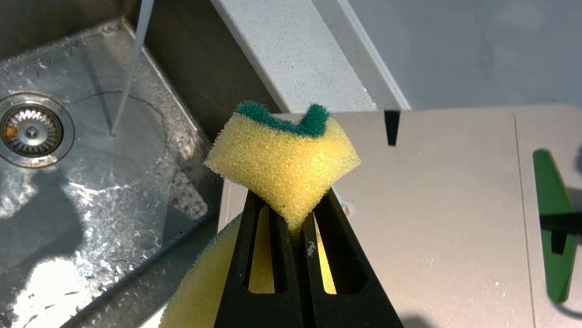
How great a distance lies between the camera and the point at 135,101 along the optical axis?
649 mm

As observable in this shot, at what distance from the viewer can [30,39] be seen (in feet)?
1.80

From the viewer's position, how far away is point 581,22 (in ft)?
1.59

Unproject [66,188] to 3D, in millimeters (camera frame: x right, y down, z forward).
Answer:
(-332, 36, 562)

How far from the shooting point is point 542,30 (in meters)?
0.51

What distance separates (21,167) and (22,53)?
0.17 meters

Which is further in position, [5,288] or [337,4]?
[337,4]

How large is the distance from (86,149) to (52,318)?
0.817 ft

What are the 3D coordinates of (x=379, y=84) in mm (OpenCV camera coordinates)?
(135, -123, 645)

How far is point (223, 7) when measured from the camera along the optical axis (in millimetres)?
547

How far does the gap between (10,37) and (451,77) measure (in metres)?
0.61

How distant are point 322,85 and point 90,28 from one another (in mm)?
381

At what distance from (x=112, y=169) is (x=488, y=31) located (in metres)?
0.56

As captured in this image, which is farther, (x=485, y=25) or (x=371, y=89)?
(x=371, y=89)

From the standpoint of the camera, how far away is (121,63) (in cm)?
64.5

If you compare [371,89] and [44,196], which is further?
[371,89]

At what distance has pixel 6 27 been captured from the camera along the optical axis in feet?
1.60

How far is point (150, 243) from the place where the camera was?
1.996ft

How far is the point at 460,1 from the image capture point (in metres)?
0.54

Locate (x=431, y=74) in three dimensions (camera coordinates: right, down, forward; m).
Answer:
(0.203, -0.128, 0.608)

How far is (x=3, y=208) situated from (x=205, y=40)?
36.6cm
